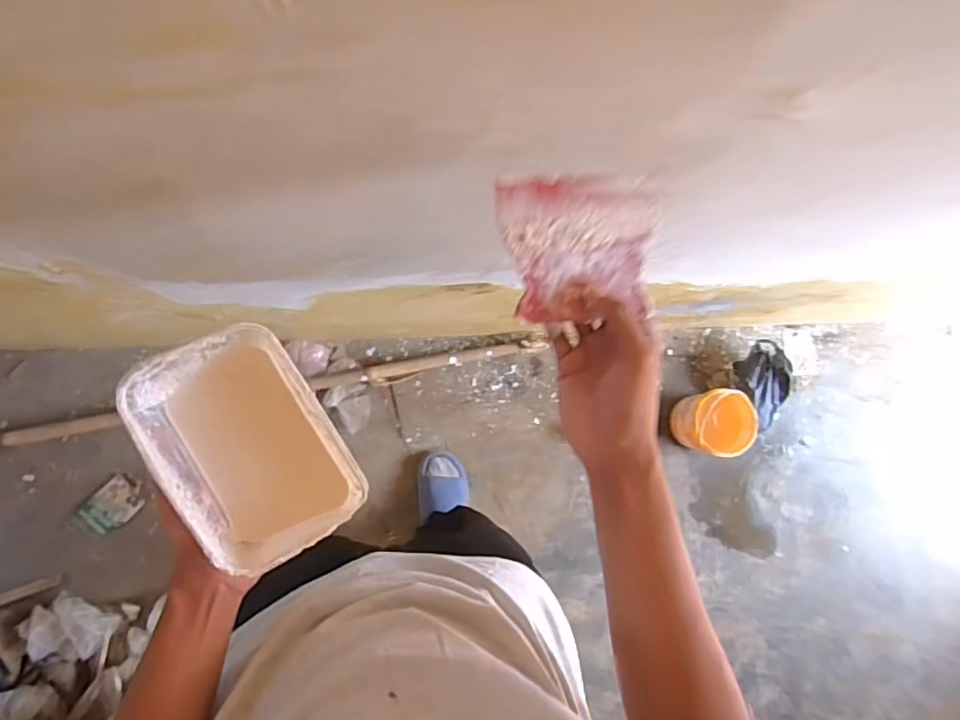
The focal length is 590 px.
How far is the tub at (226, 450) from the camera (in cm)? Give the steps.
Opposite edges: (173, 348), (300, 552)
Real span ≈ 18.0 cm
Apparent span = sqrt((300 - 173)^2 + (552 - 348)^2) = 240 px
Distance from the camera = focal length * real span / apparent span = 590 * 18.0 / 240 = 44.2 cm
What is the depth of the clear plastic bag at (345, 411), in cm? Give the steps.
Opposite edges: (351, 384), (351, 434)
Real span ≈ 12.5 cm
Apparent span = 434 - 384 = 50 px
Distance from the camera = focal length * real span / apparent span = 590 * 12.5 / 50 = 147.5 cm
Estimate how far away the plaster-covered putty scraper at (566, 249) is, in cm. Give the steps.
Opposite edges: (497, 223), (656, 223)
Real span ≈ 11.5 cm
Apparent span = 656 - 497 = 159 px
Distance from the camera = focal length * real span / apparent span = 590 * 11.5 / 159 = 42.7 cm
